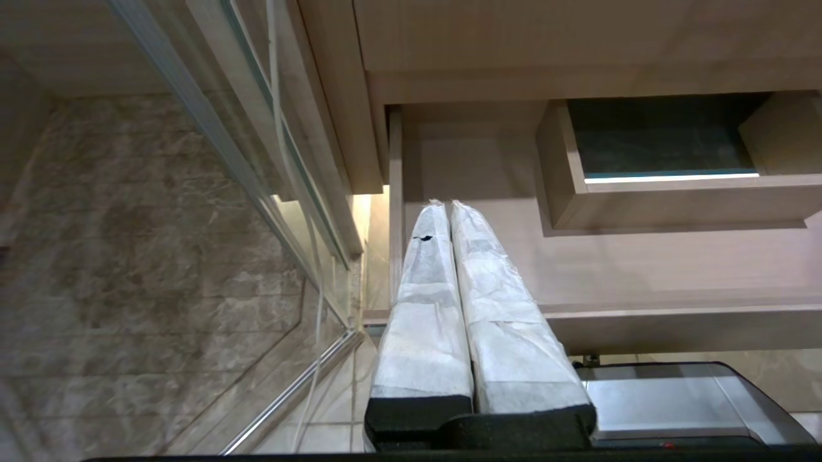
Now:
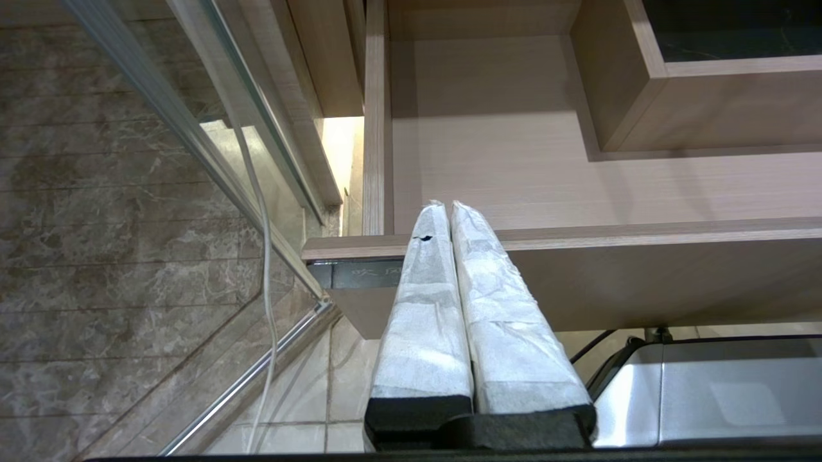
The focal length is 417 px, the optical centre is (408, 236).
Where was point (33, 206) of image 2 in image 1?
[119, 250]
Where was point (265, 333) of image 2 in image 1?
[305, 355]
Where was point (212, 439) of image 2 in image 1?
[266, 435]
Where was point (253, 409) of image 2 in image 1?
[295, 412]
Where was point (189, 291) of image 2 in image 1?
[244, 320]
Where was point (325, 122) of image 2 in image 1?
[354, 197]
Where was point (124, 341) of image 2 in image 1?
[196, 359]
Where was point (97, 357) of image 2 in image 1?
[176, 371]
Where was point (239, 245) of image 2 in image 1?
[282, 284]
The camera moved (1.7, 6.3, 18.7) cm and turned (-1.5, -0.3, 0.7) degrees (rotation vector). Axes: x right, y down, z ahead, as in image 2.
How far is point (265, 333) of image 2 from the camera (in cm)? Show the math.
Same point in image 1: (305, 355)
Lens distortion: small
With the camera's turn undone = (305, 355) rotated by (1.5, 0.3, -0.7) degrees = (309, 344)
Parallax in x = 309 - 265 = 44 px
Pixels from centre = 309 - 408 = -99 px
Depth = (focal length * move right - pixels from centre * move ahead) / parallax = (417 * 1.7 - (-99) * 18.7) / 44 = (708.9 - (-1851.3)) / 44 = 2560.2 / 44 = 58.2 cm
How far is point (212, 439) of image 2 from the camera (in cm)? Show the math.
Same point in image 1: (266, 435)
Lens distortion: small
With the camera's turn undone = (266, 435) rotated by (1.5, 0.3, -0.7) degrees = (272, 423)
Parallax in x = 272 - 212 = 60 px
Pixels from centre = 272 - 408 = -136 px
Depth = (focal length * move right - pixels from centre * move ahead) / parallax = (417 * 1.7 - (-136) * 18.7) / 60 = (708.9 - (-2543.2)) / 60 = 3252.1 / 60 = 54.2 cm
